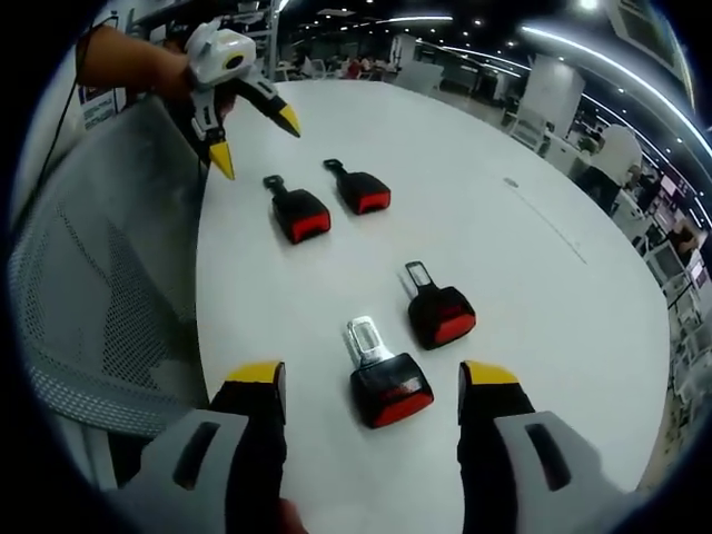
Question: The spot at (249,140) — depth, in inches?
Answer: 17.4 in

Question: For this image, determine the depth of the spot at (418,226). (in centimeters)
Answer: 31.0 cm

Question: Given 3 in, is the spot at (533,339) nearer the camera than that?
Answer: no

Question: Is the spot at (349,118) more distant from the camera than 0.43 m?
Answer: yes

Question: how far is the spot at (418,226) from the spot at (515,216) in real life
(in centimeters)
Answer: 24.4 cm

